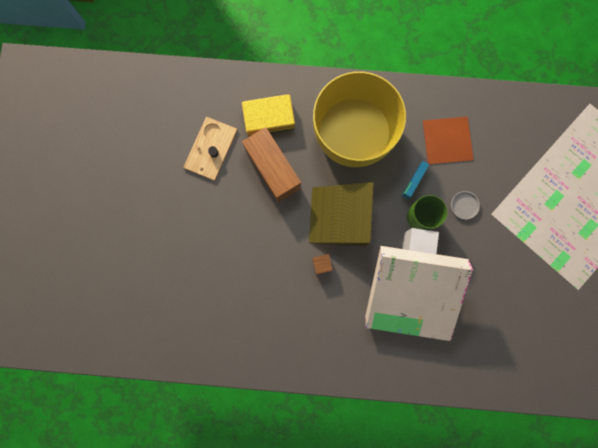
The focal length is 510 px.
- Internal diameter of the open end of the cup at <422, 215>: 0.057 metres
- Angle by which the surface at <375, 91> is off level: 82°
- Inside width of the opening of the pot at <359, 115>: 0.158 metres
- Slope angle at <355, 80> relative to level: 87°
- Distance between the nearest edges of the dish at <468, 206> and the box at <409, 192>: 0.071 metres
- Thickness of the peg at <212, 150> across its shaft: 0.018 metres
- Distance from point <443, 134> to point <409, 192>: 0.143 metres
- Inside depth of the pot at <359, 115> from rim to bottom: 0.094 metres
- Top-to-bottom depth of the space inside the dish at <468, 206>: 0.006 metres
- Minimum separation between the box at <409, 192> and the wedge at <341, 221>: 0.064 metres
